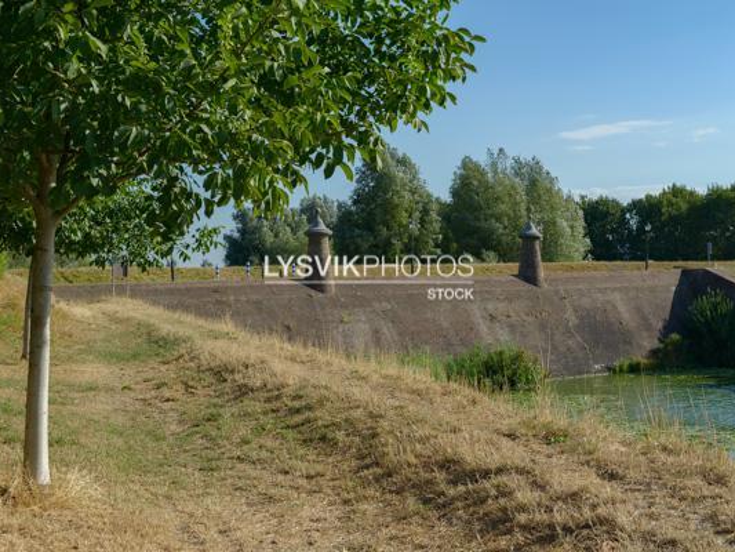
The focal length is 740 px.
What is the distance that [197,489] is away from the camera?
280 inches

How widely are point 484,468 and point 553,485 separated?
0.78m

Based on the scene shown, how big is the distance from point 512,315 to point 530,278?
355 cm

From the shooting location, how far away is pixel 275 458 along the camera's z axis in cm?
790

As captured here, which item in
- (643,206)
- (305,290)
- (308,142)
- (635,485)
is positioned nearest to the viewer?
(308,142)

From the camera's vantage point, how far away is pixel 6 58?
423cm

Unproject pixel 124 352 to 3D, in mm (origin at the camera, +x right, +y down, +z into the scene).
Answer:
(-5152, 1625, 15704)

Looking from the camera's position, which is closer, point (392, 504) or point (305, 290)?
point (392, 504)

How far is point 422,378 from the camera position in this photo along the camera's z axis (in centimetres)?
1074

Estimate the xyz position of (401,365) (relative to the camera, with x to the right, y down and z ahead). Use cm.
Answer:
(64, 165, 1360)

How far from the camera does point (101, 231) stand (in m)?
14.4

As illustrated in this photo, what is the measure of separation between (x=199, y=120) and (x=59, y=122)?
2.81 feet

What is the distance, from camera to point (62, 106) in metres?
4.05

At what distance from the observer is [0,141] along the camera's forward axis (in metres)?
4.77

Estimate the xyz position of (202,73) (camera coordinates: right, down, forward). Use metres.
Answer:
(-1.00, -1.22, 4.44)

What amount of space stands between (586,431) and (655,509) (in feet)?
7.04

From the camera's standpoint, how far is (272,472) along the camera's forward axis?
7.55 meters

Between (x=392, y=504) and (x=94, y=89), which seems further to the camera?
(x=392, y=504)

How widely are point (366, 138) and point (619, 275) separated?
120 ft

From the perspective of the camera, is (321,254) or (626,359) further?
(626,359)

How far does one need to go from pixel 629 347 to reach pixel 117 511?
105 feet

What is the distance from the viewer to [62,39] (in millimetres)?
3833

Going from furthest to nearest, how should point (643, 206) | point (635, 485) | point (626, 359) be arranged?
1. point (643, 206)
2. point (626, 359)
3. point (635, 485)
